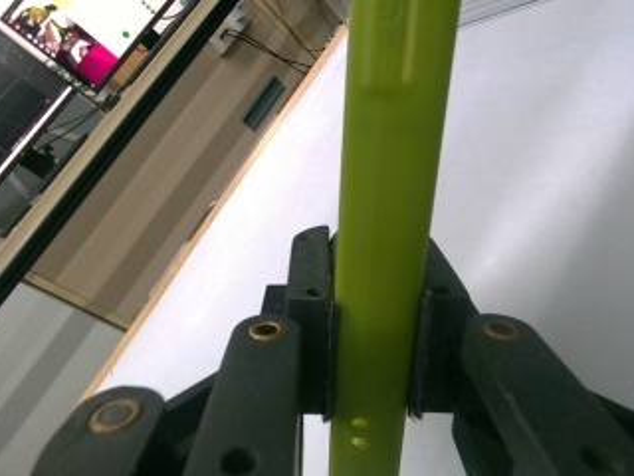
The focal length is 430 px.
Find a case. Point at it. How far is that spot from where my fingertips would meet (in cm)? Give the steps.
Where the fingertips would meet: pixel (352, 266), depth ≈ 11.4 cm
Case: pixel (391, 149), depth ≈ 6.9 cm
Forward = object depth - fingertip depth = 6.9 - 11.4 = -4.5 cm
Right of the fingertips ≈ 0.2 cm
Down from the fingertips ≈ -2.2 cm
Distance = √(forward² + right² + down²) = √((-4.5)² + 0.2² + (-2.2)²) = 5.0 cm
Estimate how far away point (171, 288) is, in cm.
42.1
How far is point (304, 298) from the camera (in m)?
0.079
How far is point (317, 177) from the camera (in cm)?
33.5
